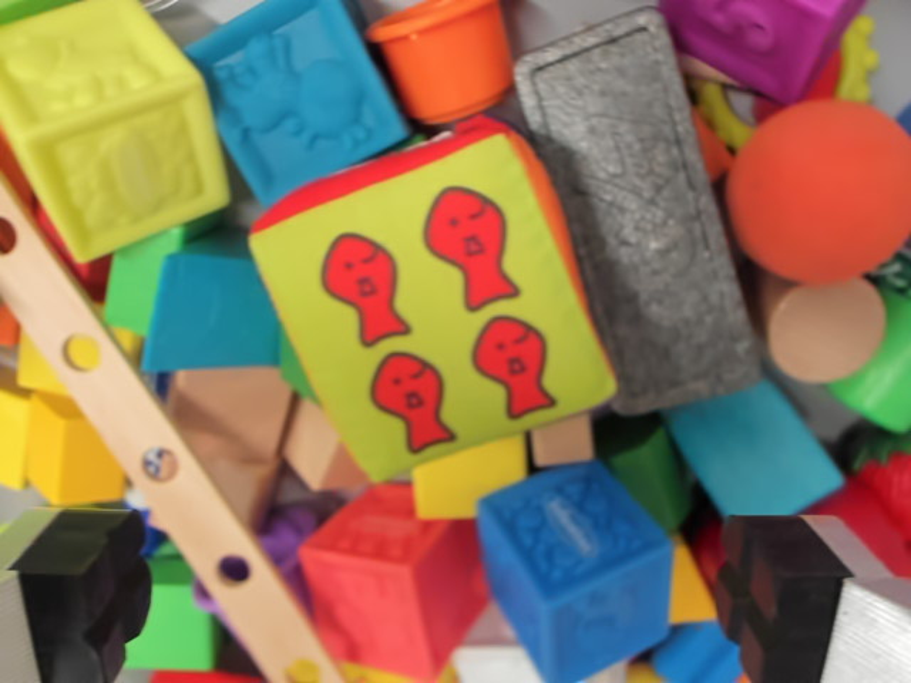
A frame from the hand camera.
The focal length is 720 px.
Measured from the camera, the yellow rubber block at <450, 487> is 28.7 cm away.
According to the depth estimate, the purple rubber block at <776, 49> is 22.2 cm from the camera.
